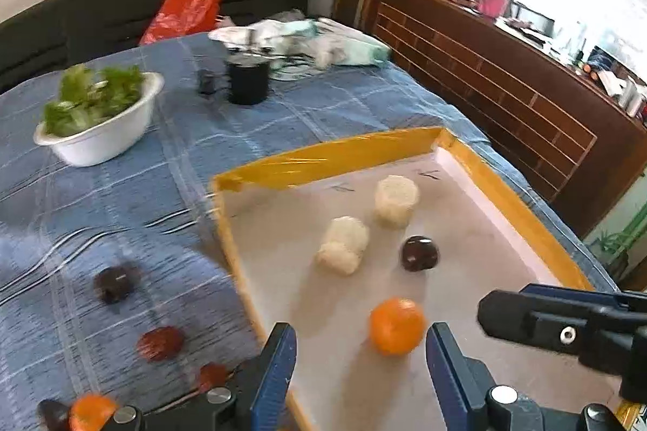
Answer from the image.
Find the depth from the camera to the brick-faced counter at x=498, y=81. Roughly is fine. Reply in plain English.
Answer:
Looking through the camera, the brick-faced counter is about 829 millimeters away.
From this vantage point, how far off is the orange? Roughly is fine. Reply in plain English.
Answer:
The orange sits 197 millimeters from the camera.
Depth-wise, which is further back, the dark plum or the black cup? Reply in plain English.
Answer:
As for the dark plum and the black cup, the farther away is the black cup.
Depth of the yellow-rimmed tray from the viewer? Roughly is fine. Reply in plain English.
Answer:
The camera sees the yellow-rimmed tray at a depth of 272 millimeters.
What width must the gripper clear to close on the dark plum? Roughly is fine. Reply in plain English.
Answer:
In reality, the dark plum is 30 millimeters wide.
